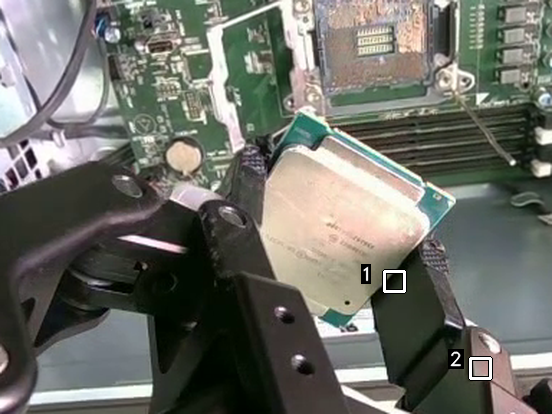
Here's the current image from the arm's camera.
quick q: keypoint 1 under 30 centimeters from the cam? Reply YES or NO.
YES
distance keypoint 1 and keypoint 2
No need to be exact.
5 centimeters
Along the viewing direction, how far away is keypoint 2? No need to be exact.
11 centimeters
